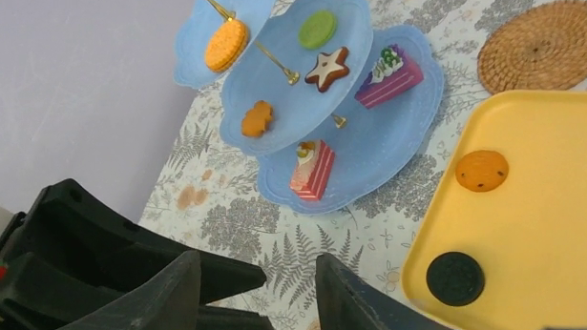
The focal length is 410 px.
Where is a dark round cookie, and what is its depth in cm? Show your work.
Pixel: (453, 271)
Edge pixels: (435, 258), (475, 298)
Size in pixels = sqrt((475 - 435)**2 + (298 - 258)**2) = 57 px
Actual size ~ 4.6 cm
Distance from the camera = focal length * actual size / size in pixels = 410 * 4.6 / 57 = 33.1 cm
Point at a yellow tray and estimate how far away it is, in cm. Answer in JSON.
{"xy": [557, 233], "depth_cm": 31.9}
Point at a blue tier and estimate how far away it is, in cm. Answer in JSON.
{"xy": [375, 145], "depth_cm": 46.9}
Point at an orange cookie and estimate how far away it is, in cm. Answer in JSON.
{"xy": [482, 168], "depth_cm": 37.1}
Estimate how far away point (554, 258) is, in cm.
31.4
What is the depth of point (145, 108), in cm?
80.8
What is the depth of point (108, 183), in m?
0.782
